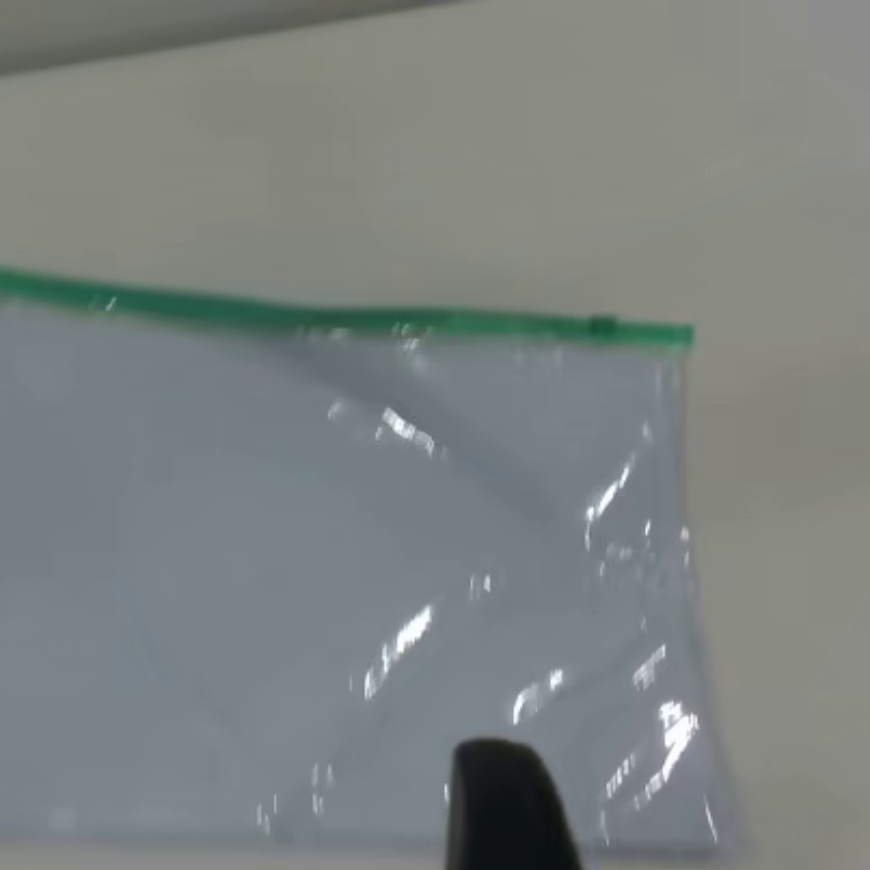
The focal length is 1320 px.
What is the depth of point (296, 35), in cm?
62.9
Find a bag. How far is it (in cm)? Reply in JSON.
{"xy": [277, 551], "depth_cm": 53.4}
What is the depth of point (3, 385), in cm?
54.1
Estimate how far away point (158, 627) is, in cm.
51.1
